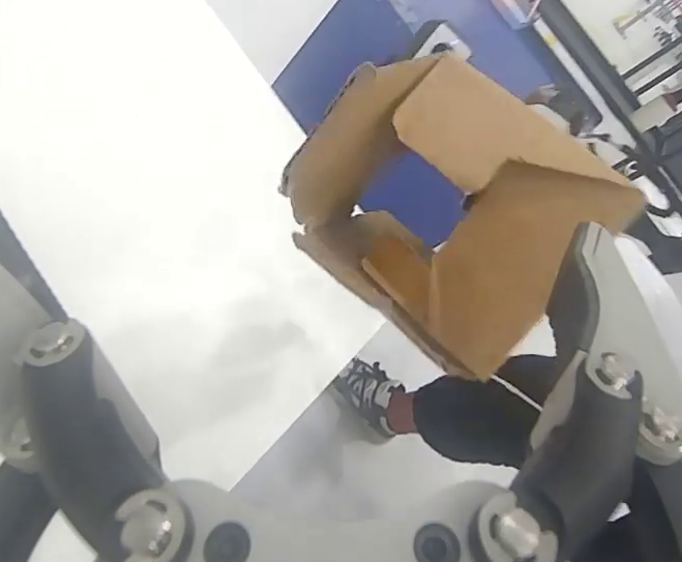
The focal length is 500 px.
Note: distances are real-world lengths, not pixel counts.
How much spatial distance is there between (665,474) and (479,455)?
38.71 inches

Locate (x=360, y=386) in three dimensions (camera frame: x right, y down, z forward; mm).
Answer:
(51, 269, 1336)

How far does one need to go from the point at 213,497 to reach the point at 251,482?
3.865 ft

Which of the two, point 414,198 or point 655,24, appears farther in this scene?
point 655,24

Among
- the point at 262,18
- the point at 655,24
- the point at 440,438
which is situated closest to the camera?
the point at 440,438

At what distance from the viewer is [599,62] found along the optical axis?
1.65m

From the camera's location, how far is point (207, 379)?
1.501 ft

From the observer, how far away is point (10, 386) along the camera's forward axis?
7.5 centimetres

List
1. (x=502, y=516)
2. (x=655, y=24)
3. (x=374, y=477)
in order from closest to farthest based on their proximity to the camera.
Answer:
1. (x=502, y=516)
2. (x=374, y=477)
3. (x=655, y=24)

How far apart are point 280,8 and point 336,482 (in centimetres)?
180.0

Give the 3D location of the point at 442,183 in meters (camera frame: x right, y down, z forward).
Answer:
(0.152, -0.145, 0.731)

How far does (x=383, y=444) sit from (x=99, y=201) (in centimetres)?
112.2

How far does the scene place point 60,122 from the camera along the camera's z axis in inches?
18.12

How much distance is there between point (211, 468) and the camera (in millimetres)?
431

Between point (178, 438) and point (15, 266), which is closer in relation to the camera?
point (15, 266)

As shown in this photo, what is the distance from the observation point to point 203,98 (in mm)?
585

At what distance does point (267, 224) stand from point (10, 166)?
259 millimetres

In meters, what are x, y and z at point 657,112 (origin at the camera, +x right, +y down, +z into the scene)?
(1.039, -0.544, 1.535)

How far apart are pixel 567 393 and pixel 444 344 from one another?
0.273 ft

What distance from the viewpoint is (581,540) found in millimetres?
66

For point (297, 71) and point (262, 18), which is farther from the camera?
point (262, 18)

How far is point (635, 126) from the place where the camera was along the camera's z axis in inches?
62.05

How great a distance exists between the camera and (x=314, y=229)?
184mm
